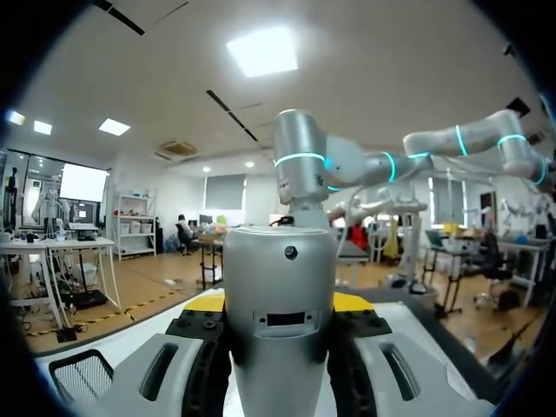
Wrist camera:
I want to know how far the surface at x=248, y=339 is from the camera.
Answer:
0.07 m.
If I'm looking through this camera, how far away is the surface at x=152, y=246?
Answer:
3.96 m.
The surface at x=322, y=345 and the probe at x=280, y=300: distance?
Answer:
0.04 m.
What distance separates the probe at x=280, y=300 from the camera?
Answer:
0.07 m.
